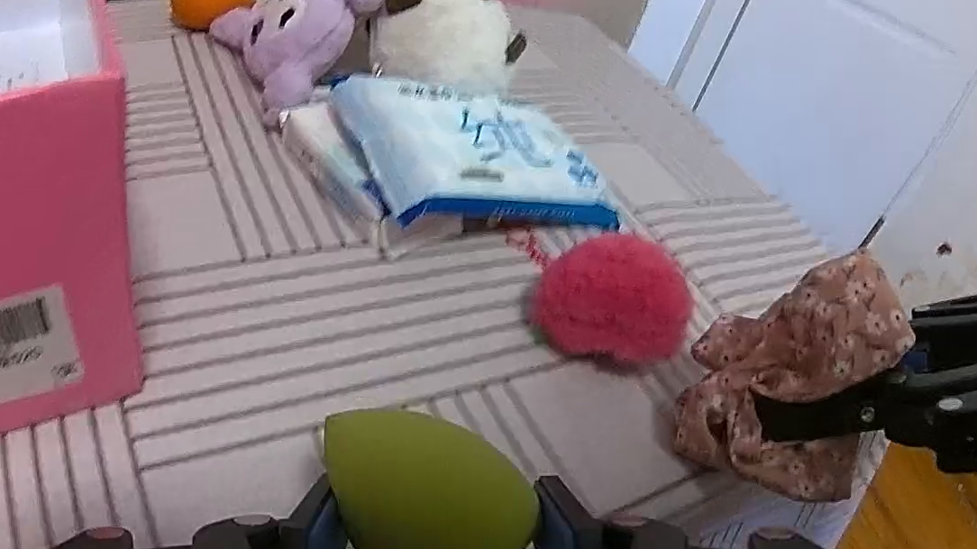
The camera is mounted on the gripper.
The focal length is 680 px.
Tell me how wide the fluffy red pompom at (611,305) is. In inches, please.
2.3 inches
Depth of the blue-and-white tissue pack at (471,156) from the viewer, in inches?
10.5 inches
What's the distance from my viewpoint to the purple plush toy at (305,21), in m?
0.297 metres
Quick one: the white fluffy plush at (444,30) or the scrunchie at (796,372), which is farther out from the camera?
the white fluffy plush
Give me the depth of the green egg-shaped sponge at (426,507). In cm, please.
13.2 centimetres
